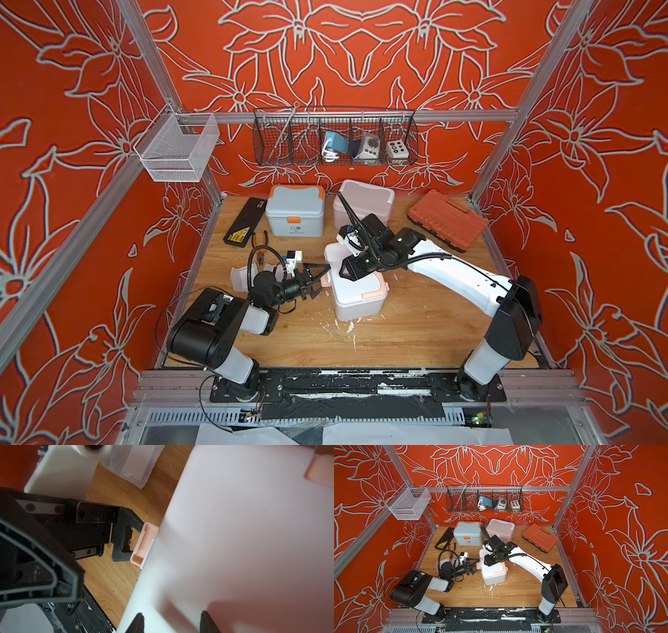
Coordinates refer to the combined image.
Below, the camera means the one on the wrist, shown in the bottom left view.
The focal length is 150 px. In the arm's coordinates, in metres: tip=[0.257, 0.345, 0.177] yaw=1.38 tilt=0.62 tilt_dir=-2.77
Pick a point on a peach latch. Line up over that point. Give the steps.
Peach latch: at (143, 543)
Where the gripper would land: (178, 613)
Offset right in the image ≈ -0.046 m
Offset up in the image ≈ 0.048 m
Image right, in the arm's axes = (cos(yaw), sin(yaw)) = (cos(1.38), sin(1.38)) = (0.190, 0.982)
Image up, in the arm's axes = (-sin(yaw), cos(yaw)) = (-0.982, 0.190)
Move = offset right × image right + offset up × image up = -0.046 × (0.190, 0.982) + 0.048 × (-0.982, 0.190) = (-0.056, -0.036) m
Goal = tip + move = (0.257, 0.345) + (-0.056, -0.036) = (0.201, 0.309) m
Length of the move = √((-0.056)² + (-0.036)²) = 0.067 m
Lined up already (within 0.02 m)? 0.067 ≥ 0.02, so no
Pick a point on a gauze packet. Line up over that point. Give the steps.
Gauze packet: at (136, 458)
Where the gripper would land: (178, 613)
Offset right in the image ≈ -0.142 m
Offset up in the image ≈ 0.212 m
Image right, in the arm's axes = (cos(yaw), sin(yaw)) = (cos(1.38), sin(1.38)) = (0.190, 0.982)
Image up, in the arm's axes = (-sin(yaw), cos(yaw)) = (-0.982, 0.190)
Move = offset right × image right + offset up × image up = -0.142 × (0.190, 0.982) + 0.212 × (-0.982, 0.190) = (-0.235, -0.099) m
Goal = tip + move = (0.257, 0.345) + (-0.235, -0.099) = (0.022, 0.246) m
Length of the move = √((-0.235)² + (-0.099)²) = 0.255 m
Lined up already (within 0.02 m)? 0.255 ≥ 0.02, so no
